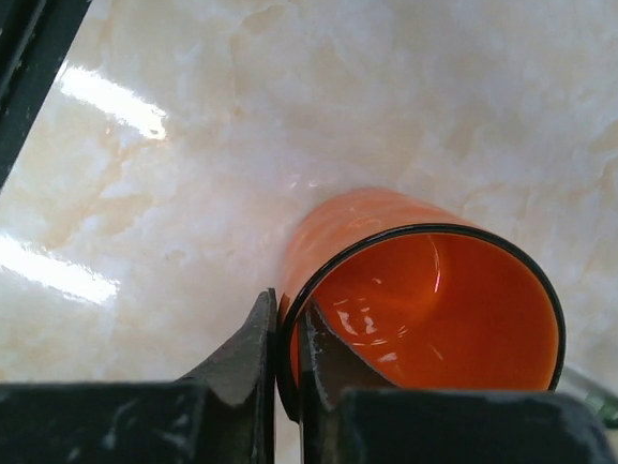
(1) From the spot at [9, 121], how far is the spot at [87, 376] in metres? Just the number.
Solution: 0.118
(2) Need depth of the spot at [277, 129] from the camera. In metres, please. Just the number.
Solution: 0.192
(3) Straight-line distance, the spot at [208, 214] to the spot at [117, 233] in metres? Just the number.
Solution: 0.041
